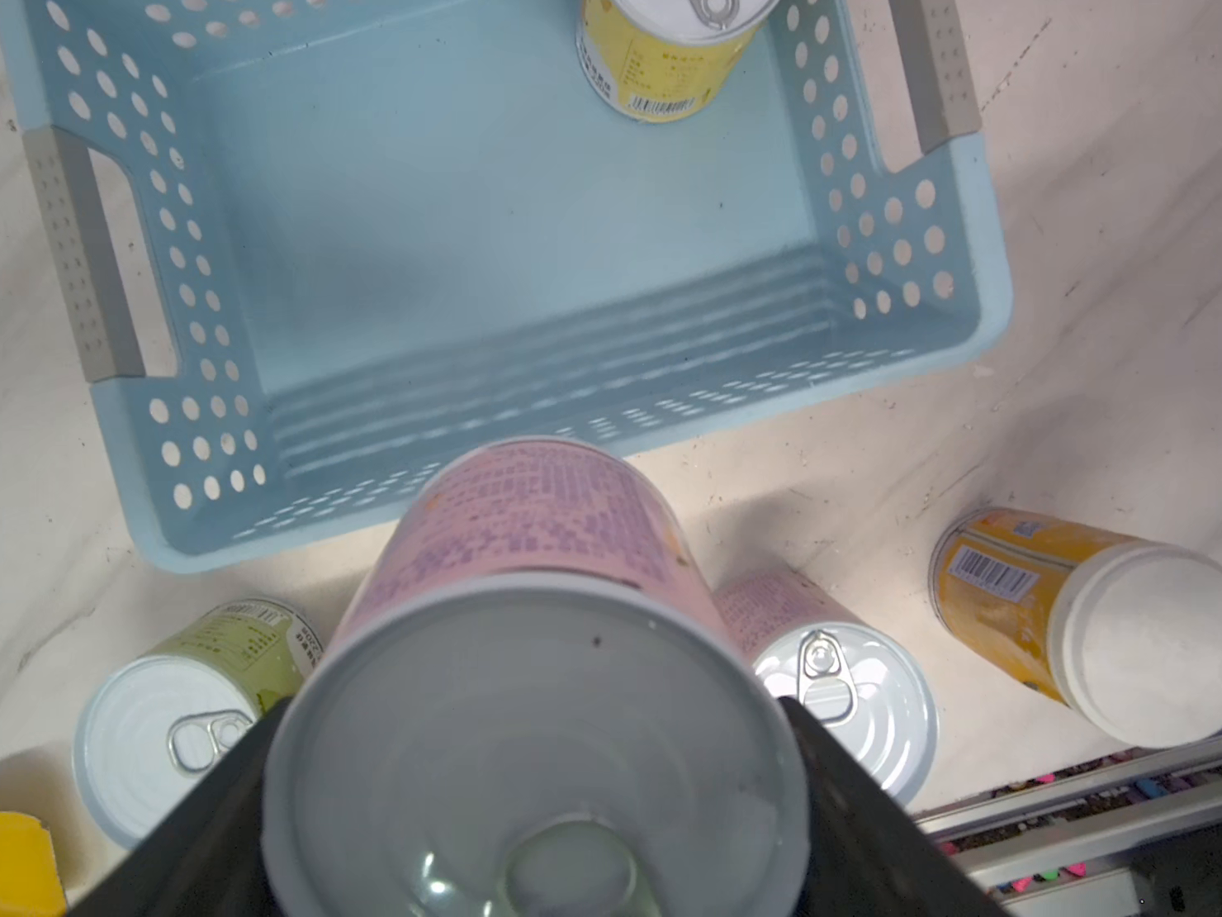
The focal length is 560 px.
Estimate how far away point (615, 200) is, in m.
0.259
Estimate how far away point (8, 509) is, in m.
0.271
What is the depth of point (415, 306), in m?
0.262
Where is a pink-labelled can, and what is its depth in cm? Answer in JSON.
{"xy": [824, 660], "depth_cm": 20.7}
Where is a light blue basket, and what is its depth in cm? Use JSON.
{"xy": [450, 261], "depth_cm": 26.1}
